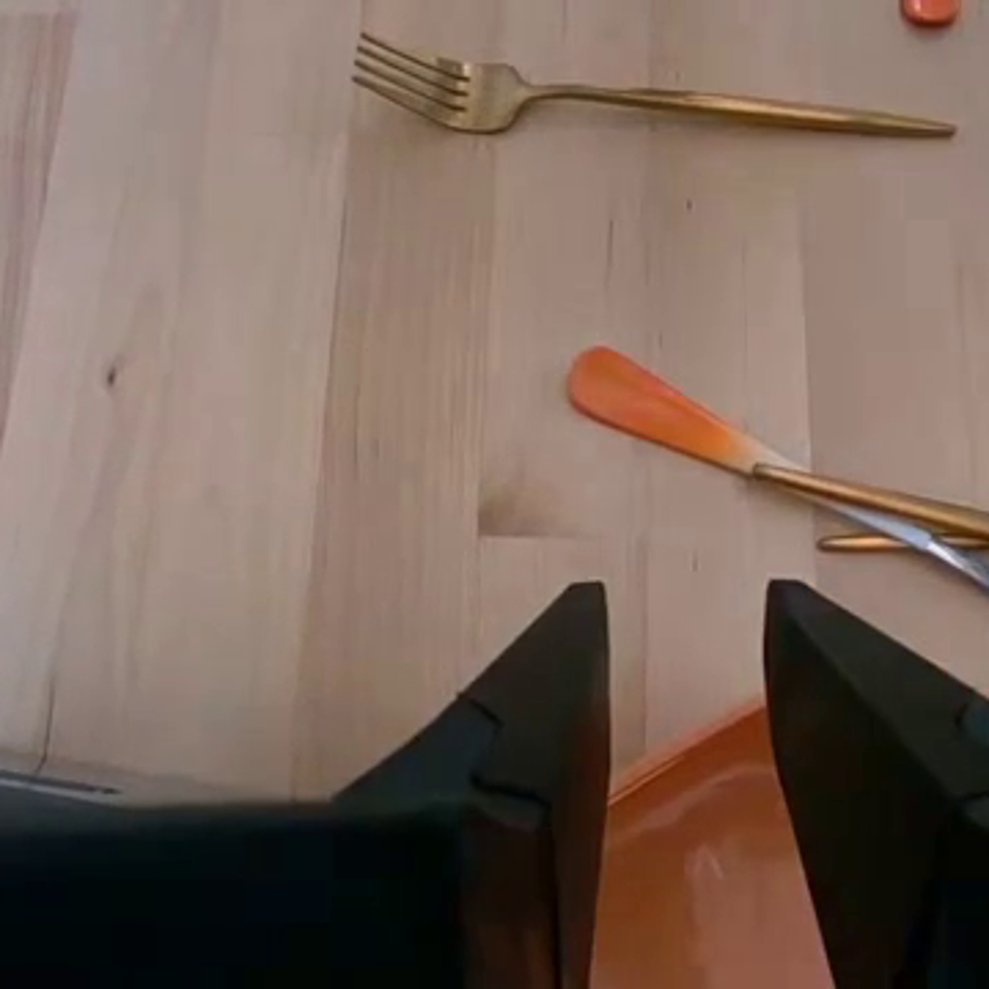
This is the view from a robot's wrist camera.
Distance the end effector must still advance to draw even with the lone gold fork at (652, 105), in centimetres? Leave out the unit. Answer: 21.3
